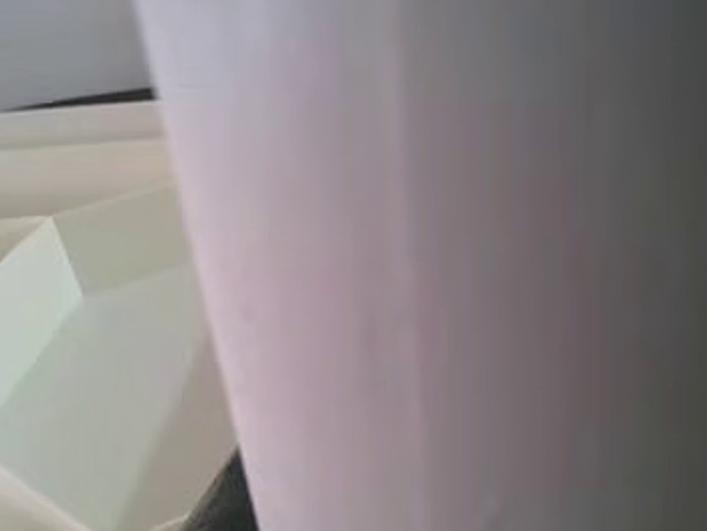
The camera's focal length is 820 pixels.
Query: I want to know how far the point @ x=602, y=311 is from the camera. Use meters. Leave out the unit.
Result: 0.048
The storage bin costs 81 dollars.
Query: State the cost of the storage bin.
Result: The storage bin costs 81 dollars.
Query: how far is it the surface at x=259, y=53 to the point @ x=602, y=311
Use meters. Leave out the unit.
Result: 0.025
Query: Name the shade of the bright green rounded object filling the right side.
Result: It's pinkish grey, not bright green
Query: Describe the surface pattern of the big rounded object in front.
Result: Plain, with faint vertical streaks
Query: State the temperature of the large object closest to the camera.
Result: Can't tell from a photo
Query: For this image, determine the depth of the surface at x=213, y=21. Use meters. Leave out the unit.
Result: 0.050
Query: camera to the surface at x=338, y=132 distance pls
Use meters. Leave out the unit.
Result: 0.048
